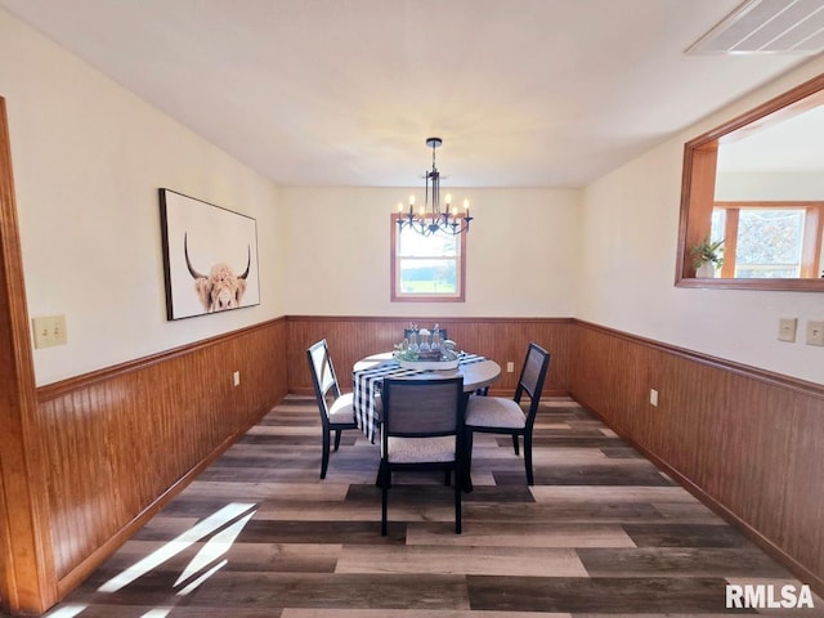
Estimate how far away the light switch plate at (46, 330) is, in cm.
147.6
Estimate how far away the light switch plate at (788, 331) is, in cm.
168.5
